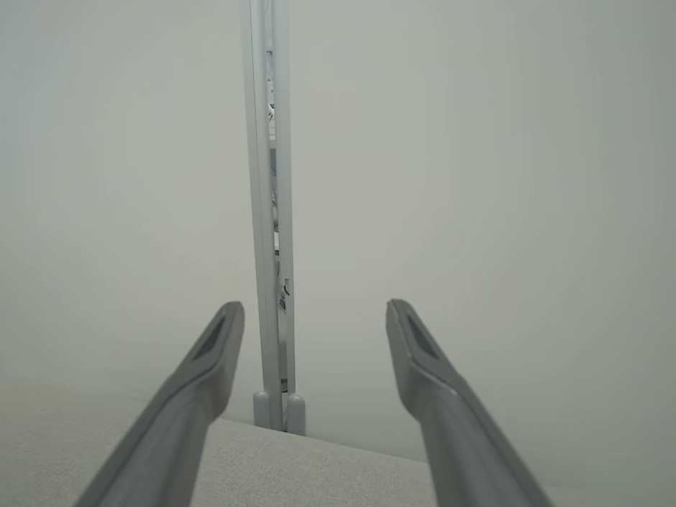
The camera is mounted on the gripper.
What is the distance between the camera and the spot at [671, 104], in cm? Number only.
44.0
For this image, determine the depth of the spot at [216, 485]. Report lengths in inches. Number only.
14.2
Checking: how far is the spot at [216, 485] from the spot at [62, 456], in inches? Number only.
8.0
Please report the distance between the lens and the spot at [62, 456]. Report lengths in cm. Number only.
38.7
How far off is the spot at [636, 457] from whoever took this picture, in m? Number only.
0.566
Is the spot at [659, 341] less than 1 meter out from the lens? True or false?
True
